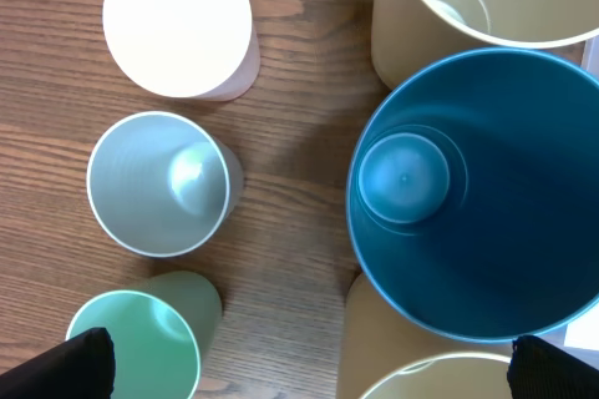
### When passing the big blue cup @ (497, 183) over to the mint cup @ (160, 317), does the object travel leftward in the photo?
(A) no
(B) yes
B

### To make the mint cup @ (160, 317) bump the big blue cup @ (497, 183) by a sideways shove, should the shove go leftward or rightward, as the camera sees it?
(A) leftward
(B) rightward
B

